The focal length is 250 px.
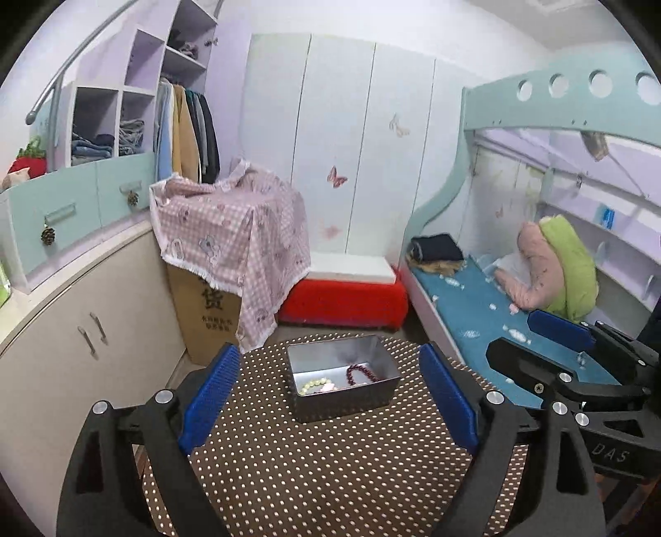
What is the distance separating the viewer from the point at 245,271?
87.5 centimetres

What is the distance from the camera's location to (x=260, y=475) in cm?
23.0

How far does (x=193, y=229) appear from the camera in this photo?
2.799ft

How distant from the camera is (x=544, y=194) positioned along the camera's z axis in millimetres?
1431

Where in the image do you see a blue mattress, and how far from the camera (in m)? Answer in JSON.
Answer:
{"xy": [474, 313], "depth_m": 1.112}

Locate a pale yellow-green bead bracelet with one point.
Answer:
(312, 384)

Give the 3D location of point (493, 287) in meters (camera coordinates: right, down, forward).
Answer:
(1.023, 0.068, 1.380)

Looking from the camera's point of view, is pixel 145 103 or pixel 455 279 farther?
pixel 455 279

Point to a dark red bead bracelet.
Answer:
(361,374)

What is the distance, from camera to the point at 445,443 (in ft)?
0.922

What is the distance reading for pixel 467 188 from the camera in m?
1.512

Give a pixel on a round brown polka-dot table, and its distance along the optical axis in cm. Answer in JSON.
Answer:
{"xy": [322, 474], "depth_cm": 24.2}

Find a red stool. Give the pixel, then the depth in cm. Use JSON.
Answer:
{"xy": [342, 303], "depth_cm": 148.2}

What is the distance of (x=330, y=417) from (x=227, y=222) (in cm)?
73.5

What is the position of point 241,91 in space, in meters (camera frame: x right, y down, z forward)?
(-0.540, -1.105, 1.164)

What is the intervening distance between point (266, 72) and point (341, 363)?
5.401 feet

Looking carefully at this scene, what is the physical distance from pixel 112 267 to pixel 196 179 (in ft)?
2.155

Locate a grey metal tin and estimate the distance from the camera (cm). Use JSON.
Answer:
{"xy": [351, 403], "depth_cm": 32.4}

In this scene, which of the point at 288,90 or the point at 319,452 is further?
the point at 288,90

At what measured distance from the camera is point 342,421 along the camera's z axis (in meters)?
0.318

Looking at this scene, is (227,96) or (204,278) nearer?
(204,278)

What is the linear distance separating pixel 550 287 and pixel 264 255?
4.751 feet

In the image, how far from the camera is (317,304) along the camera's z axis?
147.7cm
